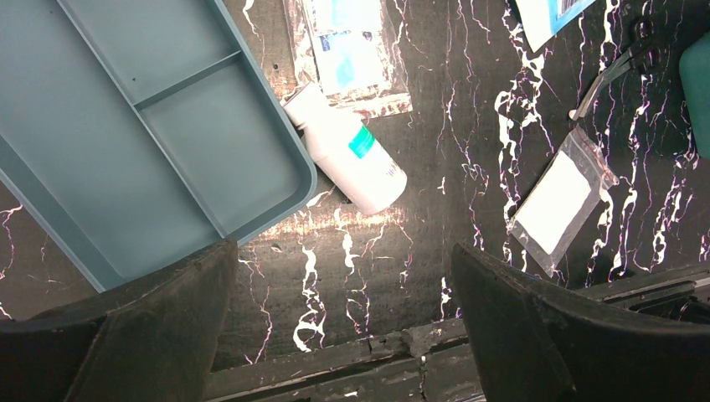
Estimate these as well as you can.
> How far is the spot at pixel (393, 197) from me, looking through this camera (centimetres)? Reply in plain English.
It's about 25.9 centimetres away.
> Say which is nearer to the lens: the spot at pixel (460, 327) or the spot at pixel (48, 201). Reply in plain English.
The spot at pixel (48, 201), it seems.
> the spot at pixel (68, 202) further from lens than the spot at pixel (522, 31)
No.
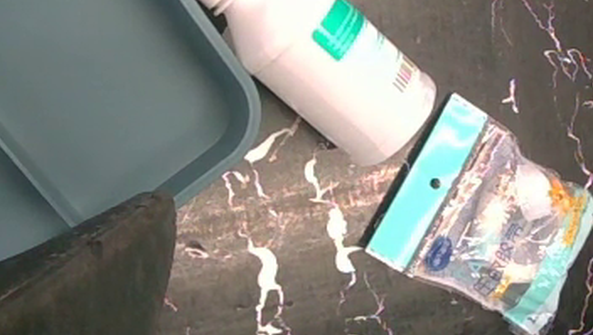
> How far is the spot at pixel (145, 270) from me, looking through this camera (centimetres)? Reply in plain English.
It's about 13.9 centimetres away.
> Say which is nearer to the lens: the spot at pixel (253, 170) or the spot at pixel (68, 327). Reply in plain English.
The spot at pixel (68, 327), it seems.
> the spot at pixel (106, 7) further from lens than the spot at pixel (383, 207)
No.
